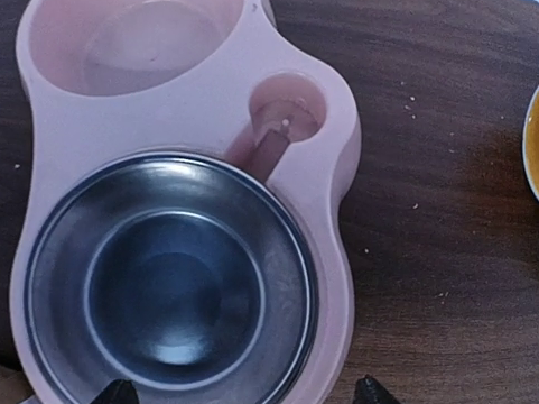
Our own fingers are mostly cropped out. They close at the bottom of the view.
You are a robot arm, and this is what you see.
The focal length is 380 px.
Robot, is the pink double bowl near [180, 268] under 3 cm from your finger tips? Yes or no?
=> no
